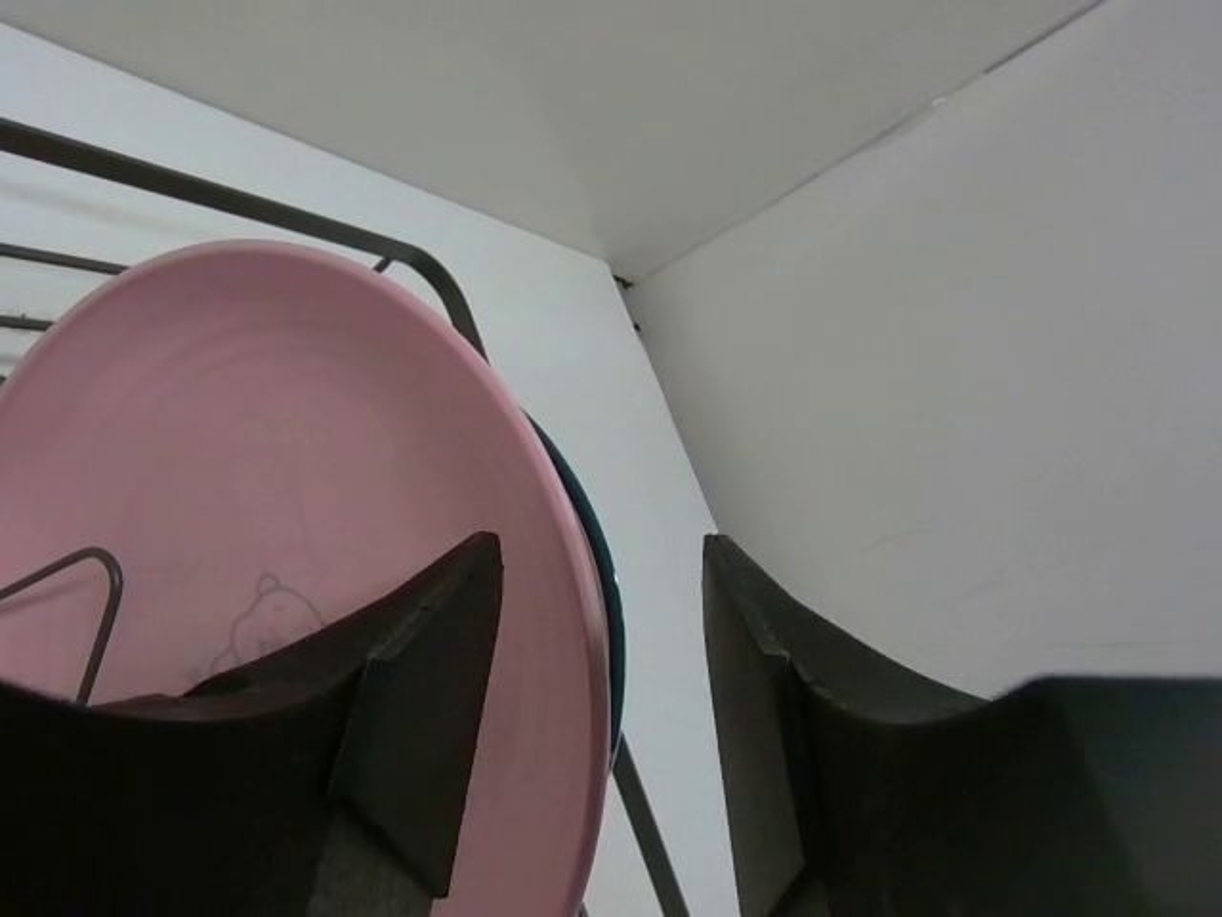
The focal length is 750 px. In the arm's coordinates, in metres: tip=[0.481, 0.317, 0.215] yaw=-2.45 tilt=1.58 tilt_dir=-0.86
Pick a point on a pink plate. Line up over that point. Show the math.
Pink plate: at (252, 419)
Going straight down, the gripper lands at: (158, 764)
Error right in the picture ≈ -0.051 m (as if seen from straight overhead; perspective puts the point's pixel right of the landing spot)
Error up in the picture ≈ 0.042 m
Picture right, in the arm's axes = (cos(yaw), sin(yaw)) = (cos(-2.45), sin(-2.45)) = (-0.770, -0.638)
Picture up, in the arm's axes = (-sin(yaw), cos(yaw)) = (0.638, -0.770)
Move = error right · picture right + error up · picture up = -0.051 · (-0.770, -0.638) + 0.042 · (0.638, -0.770) = (0.066, 0.000) m
Target = tip + move = (0.481, 0.317) + (0.066, 0.000) = (0.547, 0.317) m
Length of the move = √(0.066² + 0.000²) = 0.066 m
Lined up before the move (within 0.02 m)? 0.066 ≥ 0.02, so no
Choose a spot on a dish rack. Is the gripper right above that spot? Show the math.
Dish rack: at (35, 144)
Going straight down, the gripper lands at: (158, 764)
Error right in the picture ≈ -0.121 m
Error up in the picture ≈ 0.090 m
Picture right, in the arm's axes = (cos(yaw), sin(yaw)) = (cos(-2.45), sin(-2.45)) = (-0.770, -0.638)
Picture up, in the arm's axes = (-sin(yaw), cos(yaw)) = (0.638, -0.770)
Move = error right · picture right + error up · picture up = -0.121 · (-0.770, -0.638) + 0.090 · (0.638, -0.770) = (0.151, 0.008) m
Target = tip + move = (0.481, 0.317) + (0.151, 0.008) = (0.632, 0.325) m
Length of the move = √(0.151² + 0.008²) = 0.151 m
Lined up (within 0.02 m)? 0.151 ≥ 0.02, so no
